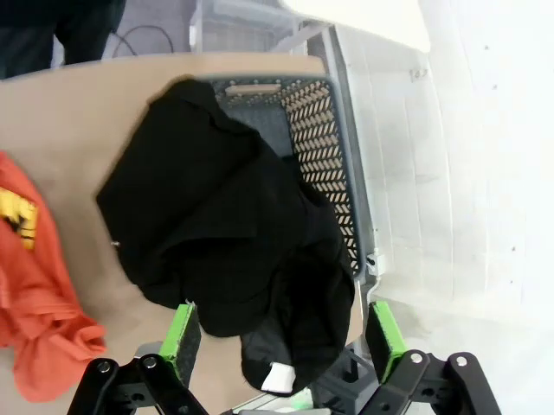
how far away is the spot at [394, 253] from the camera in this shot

The camera is 68.2 inches from the spot at [394, 253].

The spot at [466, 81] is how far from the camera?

About 45.4 inches.

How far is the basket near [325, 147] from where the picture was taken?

It's about 18.3 inches away.

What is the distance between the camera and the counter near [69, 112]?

The camera is 13.4 inches from the counter near [69, 112].

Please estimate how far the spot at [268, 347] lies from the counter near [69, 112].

They're about 15.4 inches apart.

